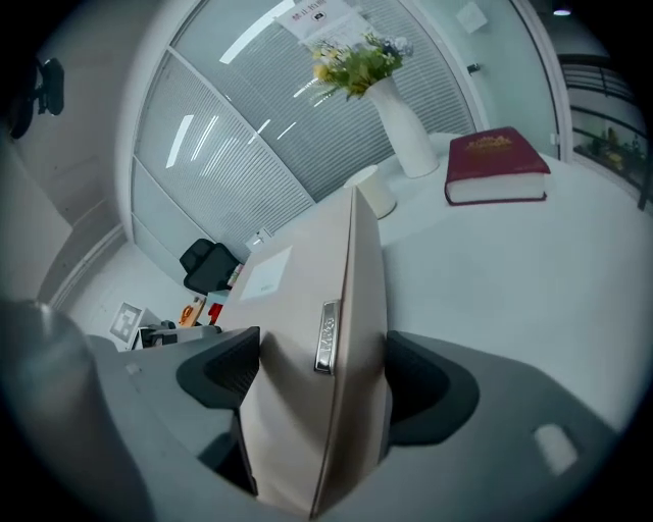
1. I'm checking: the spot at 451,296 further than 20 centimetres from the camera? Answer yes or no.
no
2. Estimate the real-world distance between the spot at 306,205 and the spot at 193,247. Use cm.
103.6 centimetres
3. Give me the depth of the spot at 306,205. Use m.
0.984 metres
